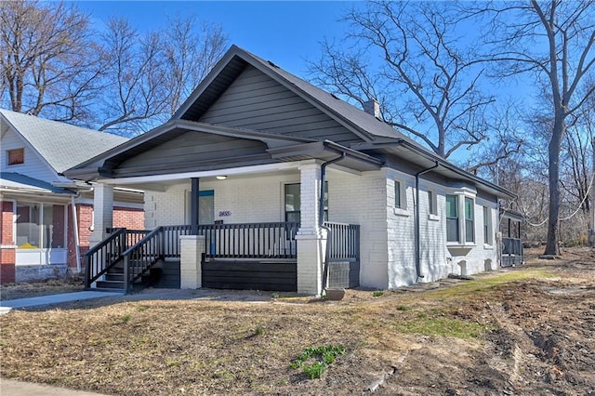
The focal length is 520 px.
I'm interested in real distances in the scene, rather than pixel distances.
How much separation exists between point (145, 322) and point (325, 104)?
301 inches

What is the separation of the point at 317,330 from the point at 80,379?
3.05m

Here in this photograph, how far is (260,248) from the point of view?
46.4 feet

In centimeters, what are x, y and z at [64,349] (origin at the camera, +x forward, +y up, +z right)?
(684, -199, -306)

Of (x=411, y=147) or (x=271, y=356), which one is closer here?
(x=271, y=356)

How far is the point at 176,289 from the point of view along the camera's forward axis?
13.4 meters

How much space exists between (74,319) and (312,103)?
786 cm

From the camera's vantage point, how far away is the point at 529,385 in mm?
5375

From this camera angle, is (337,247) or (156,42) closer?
(337,247)

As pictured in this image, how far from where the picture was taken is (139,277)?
1367 cm

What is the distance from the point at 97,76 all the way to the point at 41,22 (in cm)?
483

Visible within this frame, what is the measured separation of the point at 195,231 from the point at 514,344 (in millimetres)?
8473

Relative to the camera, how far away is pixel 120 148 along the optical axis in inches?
553

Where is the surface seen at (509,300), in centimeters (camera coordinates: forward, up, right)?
(1015, -201, 413)

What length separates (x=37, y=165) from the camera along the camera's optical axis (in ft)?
66.2

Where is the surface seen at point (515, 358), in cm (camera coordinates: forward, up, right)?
(626, -193, 262)

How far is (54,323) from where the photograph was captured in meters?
8.42

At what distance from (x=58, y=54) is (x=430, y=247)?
90.2 feet

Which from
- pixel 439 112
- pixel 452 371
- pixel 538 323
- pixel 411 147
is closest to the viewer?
pixel 452 371

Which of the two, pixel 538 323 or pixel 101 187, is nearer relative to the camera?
pixel 538 323

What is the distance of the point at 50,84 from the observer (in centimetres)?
3281

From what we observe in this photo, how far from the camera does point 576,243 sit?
35656 millimetres

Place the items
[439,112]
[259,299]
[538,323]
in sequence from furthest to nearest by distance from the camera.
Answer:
[439,112] > [259,299] > [538,323]
